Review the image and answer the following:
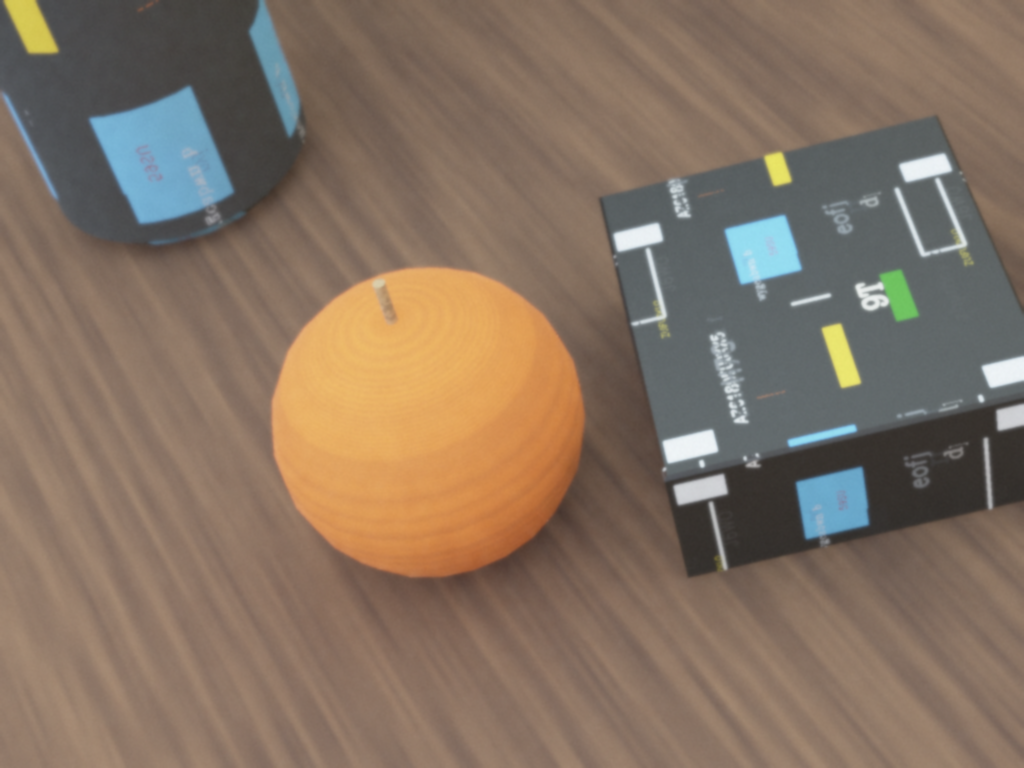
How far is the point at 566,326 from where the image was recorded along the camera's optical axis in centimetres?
46.4

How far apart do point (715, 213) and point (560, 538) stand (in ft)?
0.26

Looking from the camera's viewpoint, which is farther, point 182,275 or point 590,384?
point 182,275

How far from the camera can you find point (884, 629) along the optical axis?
0.39 metres

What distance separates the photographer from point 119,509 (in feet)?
1.49

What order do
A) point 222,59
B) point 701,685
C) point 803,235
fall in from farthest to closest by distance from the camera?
point 222,59
point 803,235
point 701,685

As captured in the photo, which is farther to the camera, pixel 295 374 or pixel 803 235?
pixel 803 235

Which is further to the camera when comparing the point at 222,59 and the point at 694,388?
the point at 222,59

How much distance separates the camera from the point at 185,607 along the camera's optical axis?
1.407 ft

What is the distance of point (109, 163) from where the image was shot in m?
0.49

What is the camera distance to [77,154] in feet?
1.61

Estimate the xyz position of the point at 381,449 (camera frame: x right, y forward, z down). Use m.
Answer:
(-0.025, 0.380, 0.012)

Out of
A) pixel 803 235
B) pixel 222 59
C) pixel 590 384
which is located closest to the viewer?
pixel 803 235

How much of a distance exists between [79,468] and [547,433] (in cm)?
13.2

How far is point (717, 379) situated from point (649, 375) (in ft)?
0.05

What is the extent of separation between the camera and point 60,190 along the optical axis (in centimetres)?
50.9

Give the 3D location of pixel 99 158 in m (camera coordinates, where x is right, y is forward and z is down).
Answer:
(-0.101, 0.489, -0.055)

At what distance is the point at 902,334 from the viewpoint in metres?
0.40

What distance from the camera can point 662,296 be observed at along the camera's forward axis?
417 millimetres

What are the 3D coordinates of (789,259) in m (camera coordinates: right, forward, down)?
(0.058, 0.417, -0.026)

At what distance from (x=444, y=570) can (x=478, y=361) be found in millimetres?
45

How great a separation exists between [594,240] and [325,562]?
4.26 inches

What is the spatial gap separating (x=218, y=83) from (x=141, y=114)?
0.02 m
